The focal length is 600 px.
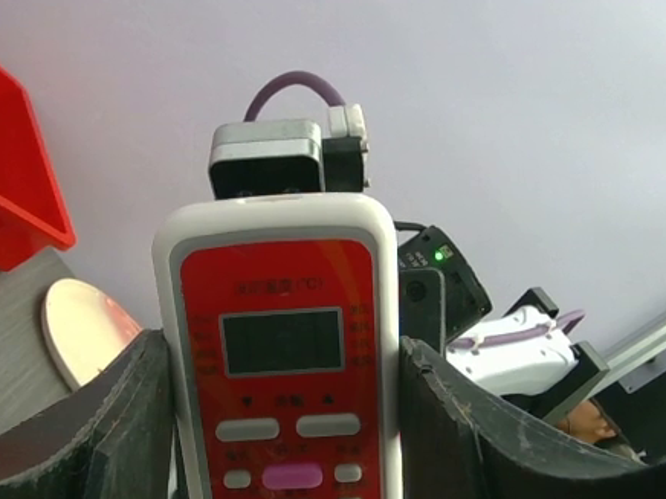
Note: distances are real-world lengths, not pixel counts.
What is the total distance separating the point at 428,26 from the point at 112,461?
2.455ft

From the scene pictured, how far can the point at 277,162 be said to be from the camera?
0.217 metres

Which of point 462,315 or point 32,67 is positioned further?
point 32,67

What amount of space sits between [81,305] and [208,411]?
0.589 m

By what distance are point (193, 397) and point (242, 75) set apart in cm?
66.6

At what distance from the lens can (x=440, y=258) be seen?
304 millimetres

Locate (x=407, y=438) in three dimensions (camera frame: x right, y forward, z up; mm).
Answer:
(16, 131, -42)

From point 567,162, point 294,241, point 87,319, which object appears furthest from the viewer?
point 567,162

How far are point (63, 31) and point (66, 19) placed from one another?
0.015 m

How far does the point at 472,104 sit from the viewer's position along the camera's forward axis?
30.53 inches

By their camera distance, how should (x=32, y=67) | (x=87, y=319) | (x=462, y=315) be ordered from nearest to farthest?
(x=462, y=315), (x=87, y=319), (x=32, y=67)

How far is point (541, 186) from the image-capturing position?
80.4cm

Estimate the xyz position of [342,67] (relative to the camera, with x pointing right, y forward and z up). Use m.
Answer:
(0.011, 0.755, 0.225)

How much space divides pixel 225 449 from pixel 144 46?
695mm

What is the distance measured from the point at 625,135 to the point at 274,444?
31.12 inches

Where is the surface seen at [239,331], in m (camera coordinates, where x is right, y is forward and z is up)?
(-0.021, 0.132, -0.018)

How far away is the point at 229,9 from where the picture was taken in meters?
0.731

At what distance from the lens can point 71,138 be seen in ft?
2.447

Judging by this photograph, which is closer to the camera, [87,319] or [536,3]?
[87,319]

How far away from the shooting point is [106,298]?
2.381ft

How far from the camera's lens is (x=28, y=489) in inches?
2.44

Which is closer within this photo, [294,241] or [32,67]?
[294,241]

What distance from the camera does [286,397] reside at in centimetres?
13.6
